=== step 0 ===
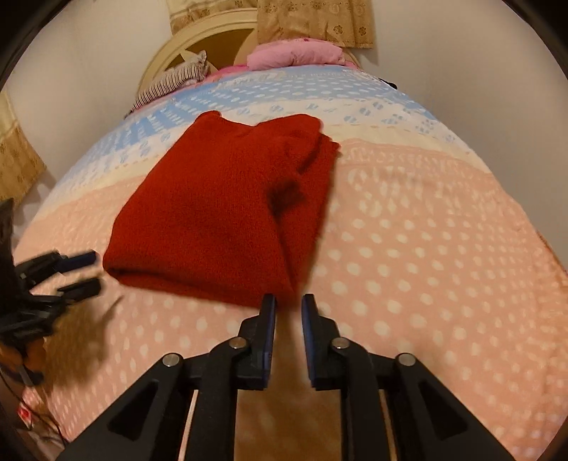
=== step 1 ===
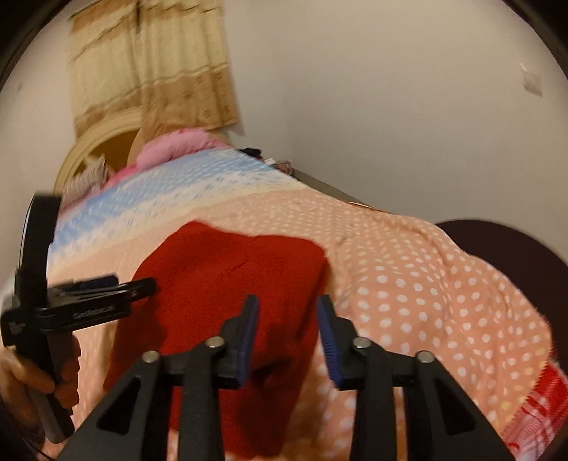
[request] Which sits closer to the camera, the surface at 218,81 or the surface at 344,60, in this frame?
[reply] the surface at 344,60
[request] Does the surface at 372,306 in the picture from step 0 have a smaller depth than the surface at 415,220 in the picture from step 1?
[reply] yes
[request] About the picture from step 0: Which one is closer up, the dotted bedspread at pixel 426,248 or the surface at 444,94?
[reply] the dotted bedspread at pixel 426,248
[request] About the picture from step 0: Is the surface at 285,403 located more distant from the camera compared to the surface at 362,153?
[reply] no
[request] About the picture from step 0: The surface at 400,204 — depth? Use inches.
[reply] roughly 7.4 inches
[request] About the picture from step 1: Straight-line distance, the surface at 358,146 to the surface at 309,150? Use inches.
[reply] roughly 24.2 inches
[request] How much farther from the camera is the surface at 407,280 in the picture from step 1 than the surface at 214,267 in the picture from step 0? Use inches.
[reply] 2.9 inches
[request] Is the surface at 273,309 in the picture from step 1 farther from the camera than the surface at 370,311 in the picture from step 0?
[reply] yes
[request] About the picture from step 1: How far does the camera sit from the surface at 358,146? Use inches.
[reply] roughly 50.0 inches
